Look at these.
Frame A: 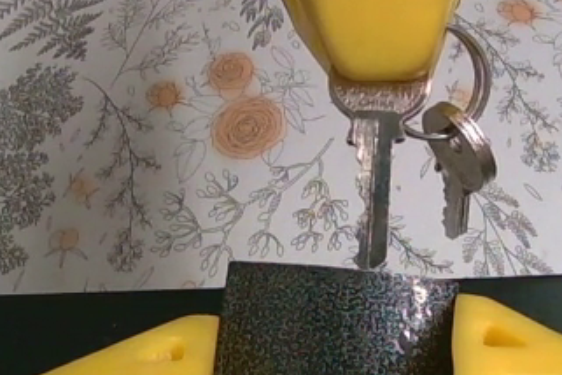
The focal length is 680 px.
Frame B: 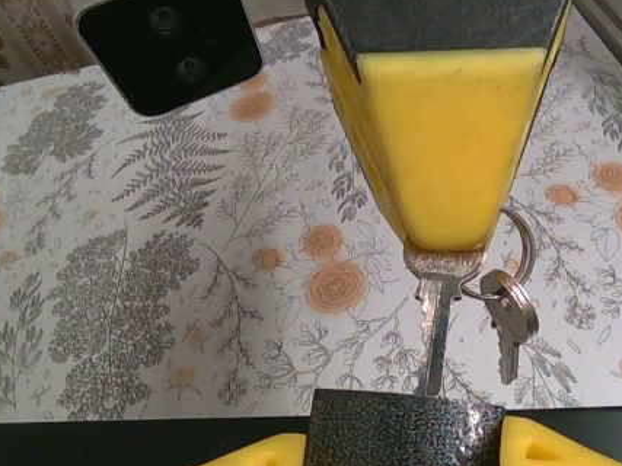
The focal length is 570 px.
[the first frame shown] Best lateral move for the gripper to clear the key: left.
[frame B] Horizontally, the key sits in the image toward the right.
